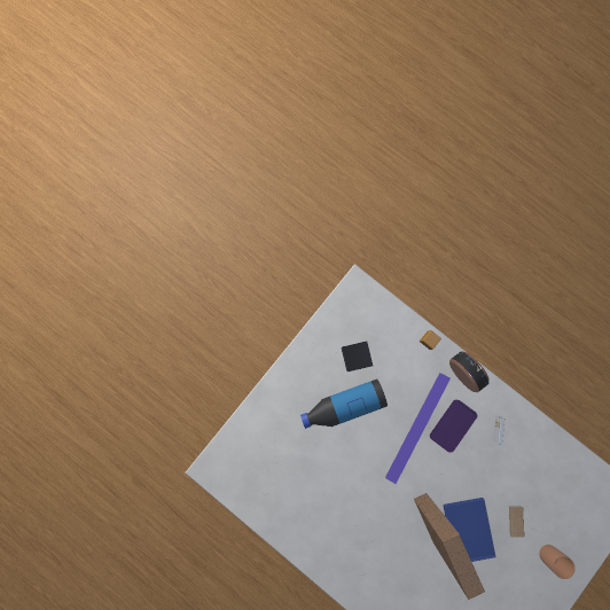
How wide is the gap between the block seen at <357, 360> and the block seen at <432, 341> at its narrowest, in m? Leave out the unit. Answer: 0.12
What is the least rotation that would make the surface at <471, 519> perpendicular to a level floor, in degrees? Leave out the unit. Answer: 90
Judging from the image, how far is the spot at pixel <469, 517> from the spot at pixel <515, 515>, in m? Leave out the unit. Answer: 0.09
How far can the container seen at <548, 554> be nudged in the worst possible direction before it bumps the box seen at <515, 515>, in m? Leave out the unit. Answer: 0.04
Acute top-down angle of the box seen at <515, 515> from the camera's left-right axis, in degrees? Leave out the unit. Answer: 90
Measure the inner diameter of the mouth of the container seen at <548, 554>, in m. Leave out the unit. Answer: 0.04
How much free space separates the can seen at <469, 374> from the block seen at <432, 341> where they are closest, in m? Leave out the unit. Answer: 0.04
